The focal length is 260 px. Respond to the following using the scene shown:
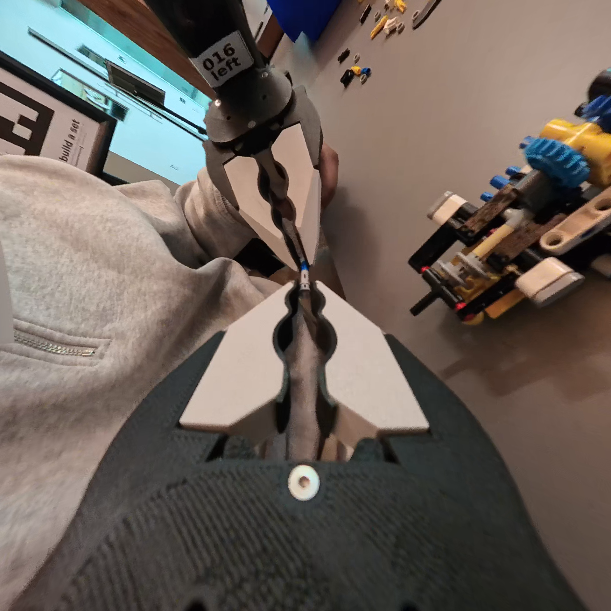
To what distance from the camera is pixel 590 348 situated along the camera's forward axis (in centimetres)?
10.9

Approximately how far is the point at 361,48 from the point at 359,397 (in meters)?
0.394

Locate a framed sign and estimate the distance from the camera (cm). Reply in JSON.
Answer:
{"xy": [42, 132], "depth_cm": 47.3}

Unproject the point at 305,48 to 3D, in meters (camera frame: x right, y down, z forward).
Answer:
(0.000, -0.419, 0.418)

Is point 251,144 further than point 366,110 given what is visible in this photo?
No

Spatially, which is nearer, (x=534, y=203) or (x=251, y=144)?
(x=534, y=203)

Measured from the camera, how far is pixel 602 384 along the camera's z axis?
0.105 metres

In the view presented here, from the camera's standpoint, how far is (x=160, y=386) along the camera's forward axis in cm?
7.4

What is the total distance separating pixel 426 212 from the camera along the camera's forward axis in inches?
7.23

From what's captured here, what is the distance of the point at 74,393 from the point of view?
0.157 meters

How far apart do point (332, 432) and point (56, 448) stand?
17.2cm

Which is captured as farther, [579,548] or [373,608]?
[579,548]

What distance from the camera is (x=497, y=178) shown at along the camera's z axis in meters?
0.116

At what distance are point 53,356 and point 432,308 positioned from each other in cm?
24.3

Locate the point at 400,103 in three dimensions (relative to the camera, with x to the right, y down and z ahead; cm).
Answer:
(8.4, -17.9, 22.7)

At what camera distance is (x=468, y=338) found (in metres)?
0.145

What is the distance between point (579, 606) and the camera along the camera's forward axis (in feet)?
0.130

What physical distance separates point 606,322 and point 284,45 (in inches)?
26.56
